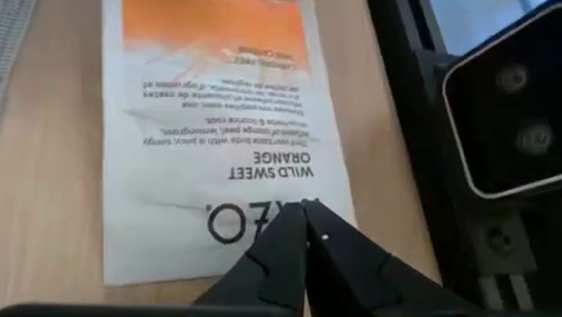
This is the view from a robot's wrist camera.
> Estimate the camera's range to pixel x=278, y=120. Use centimeters. Digits only.
10.8
> In three-dimensional space, how far apart are pixel x=363, y=278 and pixel x=539, y=91, in centimeters? Digits only.
7.5
> Is the gap between the camera and pixel x=229, y=52 smaller than 24 cm?
yes
> Verify: pixel x=38, y=48 has smaller depth from the camera than pixel x=407, y=172.
yes
> Give me the depth of pixel x=539, y=91. Use centimeters. Digits only.
10.8
> Depth of pixel x=193, y=294 from the viewer, in centimeters? Digits only.
8.6
